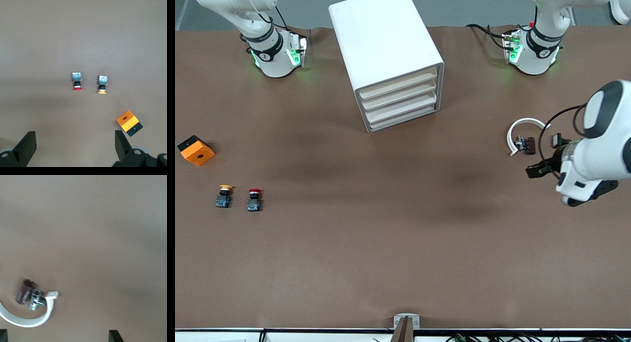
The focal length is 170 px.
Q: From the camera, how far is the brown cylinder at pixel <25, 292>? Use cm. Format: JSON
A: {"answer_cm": 41.4}
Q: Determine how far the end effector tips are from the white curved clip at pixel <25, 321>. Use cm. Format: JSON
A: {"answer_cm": 34.8}
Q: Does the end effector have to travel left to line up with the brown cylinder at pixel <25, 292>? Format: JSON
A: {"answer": true}
